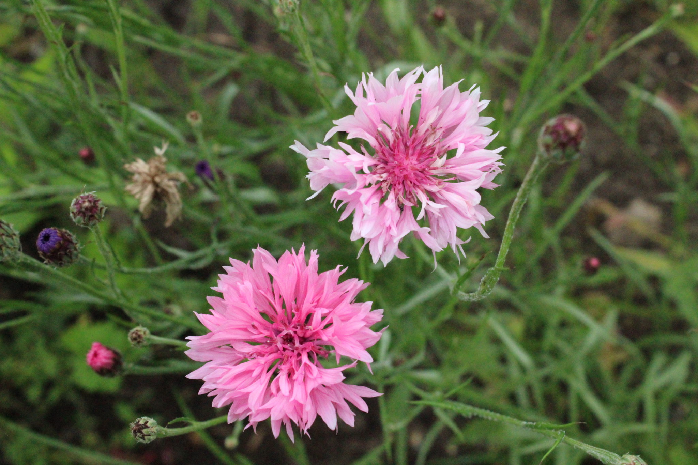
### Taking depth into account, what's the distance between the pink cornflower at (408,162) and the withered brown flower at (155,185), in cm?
roughly 7.3 centimetres

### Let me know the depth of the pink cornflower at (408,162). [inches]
roughly 7.2 inches

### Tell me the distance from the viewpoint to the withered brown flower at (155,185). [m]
roughly 0.208 metres

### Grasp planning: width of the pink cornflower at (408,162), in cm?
roughly 4.4 centimetres

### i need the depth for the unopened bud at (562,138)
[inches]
roughly 5.9 inches

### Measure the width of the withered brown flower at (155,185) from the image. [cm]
roughly 1.5 centimetres

